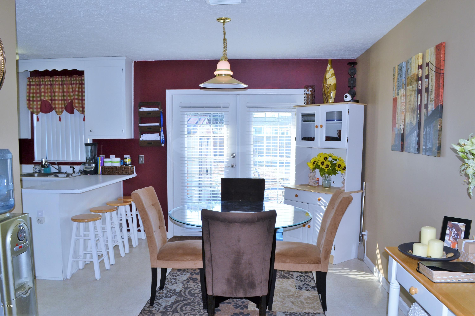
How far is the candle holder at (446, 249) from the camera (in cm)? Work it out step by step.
Endpoints: (398, 249), (460, 256)
Real size ≈ 35.1 cm
Size in pixels = √((460 - 398)² + (256 - 249)²) = 62 px
Focal length ≈ 360 px
Depth = focal length × real size / size in pixels = 360 × 35.1 / 62 = 203.8 cm
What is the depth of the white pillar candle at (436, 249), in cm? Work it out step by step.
Endpoints: (435, 239), (435, 258)
Real size ≈ 11.2 cm
Size in pixels = 258 - 239 = 19 px
Depth = focal length × real size / size in pixels = 360 × 11.2 / 19 = 212.2 cm
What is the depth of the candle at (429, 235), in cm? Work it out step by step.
Endpoints: (427, 226), (427, 245)
Real size ≈ 11.5 cm
Size in pixels = 245 - 226 = 19 px
Depth = focal length × real size / size in pixels = 360 × 11.5 / 19 = 217.9 cm
